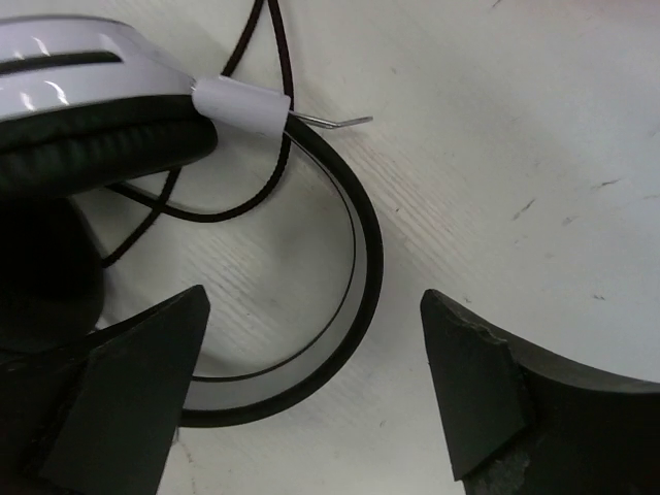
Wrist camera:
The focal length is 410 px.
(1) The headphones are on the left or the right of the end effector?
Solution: left
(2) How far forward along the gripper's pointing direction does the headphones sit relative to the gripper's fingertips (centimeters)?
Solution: 3
